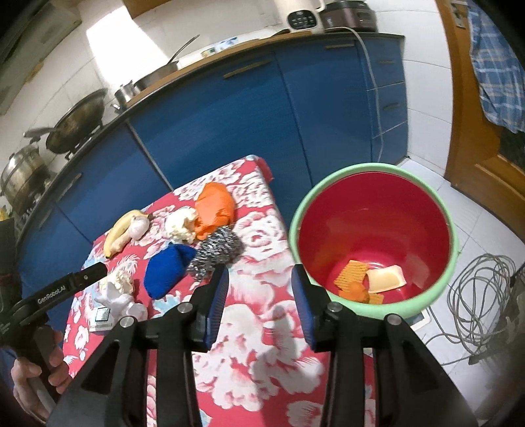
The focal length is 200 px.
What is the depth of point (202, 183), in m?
0.440
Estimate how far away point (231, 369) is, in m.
0.154
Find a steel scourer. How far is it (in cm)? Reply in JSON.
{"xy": [218, 251], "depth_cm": 22.9}
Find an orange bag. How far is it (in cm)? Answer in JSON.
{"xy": [215, 205], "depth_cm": 28.9}
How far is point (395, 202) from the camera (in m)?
0.300
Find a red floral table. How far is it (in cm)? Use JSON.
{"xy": [262, 328], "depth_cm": 17.7}
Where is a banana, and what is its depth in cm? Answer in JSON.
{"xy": [120, 231], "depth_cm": 40.0}
